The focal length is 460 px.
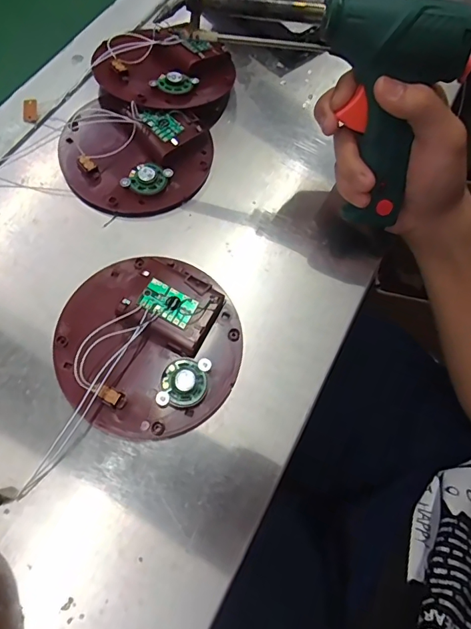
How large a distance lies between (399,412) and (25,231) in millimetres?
414

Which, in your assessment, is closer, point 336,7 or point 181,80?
point 336,7

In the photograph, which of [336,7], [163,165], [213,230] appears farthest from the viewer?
[213,230]

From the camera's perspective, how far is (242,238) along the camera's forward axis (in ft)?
1.656

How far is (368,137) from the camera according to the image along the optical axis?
30.3cm

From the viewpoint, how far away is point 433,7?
0.251 m

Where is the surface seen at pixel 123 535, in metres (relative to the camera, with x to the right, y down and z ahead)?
(-0.064, 0.125, 0.271)

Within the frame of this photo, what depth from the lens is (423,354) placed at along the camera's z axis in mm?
523

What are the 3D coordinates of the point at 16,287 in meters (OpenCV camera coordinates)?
(-0.157, -0.020, 0.321)

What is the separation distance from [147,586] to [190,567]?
0.025 meters

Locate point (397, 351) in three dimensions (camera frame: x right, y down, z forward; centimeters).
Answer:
(18.1, 3.9, 52.4)

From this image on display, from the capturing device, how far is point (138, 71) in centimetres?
37.1

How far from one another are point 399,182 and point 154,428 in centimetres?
23.2

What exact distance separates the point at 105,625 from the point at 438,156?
331mm

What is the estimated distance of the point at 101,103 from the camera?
39.3 cm

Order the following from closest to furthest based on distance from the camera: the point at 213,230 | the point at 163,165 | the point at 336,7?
the point at 336,7
the point at 163,165
the point at 213,230

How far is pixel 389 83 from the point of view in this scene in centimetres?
26.8

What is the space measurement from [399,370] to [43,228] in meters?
0.396

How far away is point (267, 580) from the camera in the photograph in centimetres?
40.1

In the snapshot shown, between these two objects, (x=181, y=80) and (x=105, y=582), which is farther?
(x=181, y=80)

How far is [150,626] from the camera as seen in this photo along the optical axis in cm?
26.1

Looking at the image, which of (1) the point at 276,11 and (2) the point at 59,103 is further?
(2) the point at 59,103

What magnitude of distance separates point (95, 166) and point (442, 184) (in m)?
0.250
